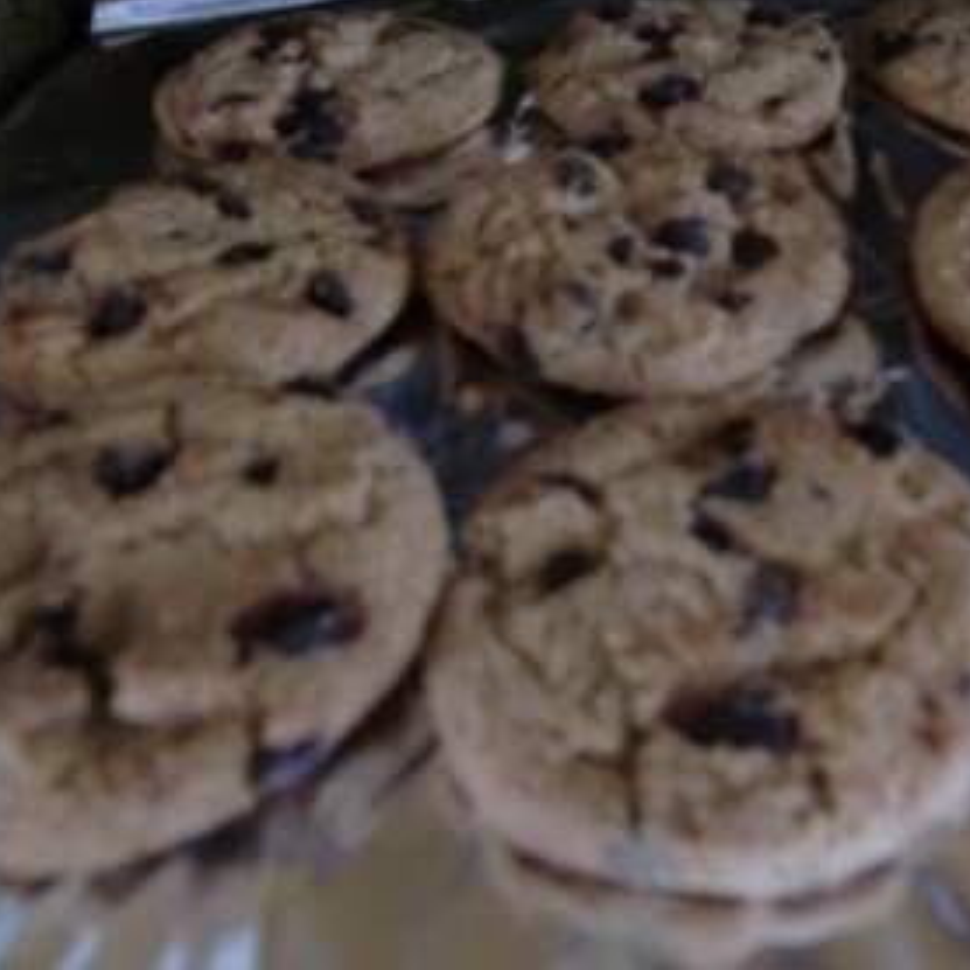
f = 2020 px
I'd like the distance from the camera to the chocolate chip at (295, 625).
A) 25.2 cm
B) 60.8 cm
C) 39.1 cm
A
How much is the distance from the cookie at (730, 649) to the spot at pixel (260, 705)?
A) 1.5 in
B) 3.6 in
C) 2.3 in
C
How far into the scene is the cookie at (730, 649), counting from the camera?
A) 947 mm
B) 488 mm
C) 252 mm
C
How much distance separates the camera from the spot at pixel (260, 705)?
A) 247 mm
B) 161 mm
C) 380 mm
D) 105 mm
A
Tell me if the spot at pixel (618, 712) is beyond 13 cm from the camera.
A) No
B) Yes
B
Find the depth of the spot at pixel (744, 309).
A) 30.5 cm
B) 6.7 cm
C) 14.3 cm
A
